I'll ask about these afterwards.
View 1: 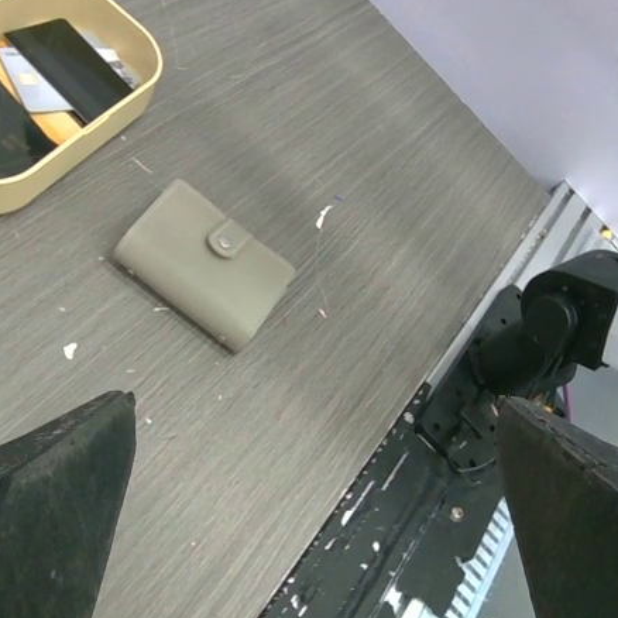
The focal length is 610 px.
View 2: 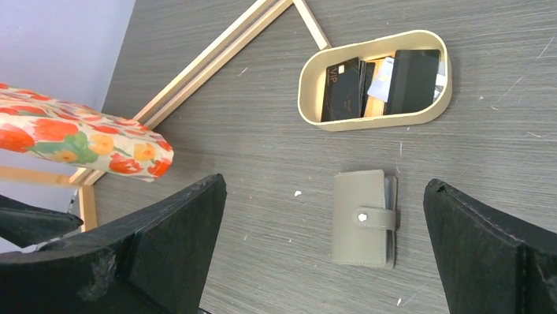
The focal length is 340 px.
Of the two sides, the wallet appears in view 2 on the right.
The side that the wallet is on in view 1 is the left.
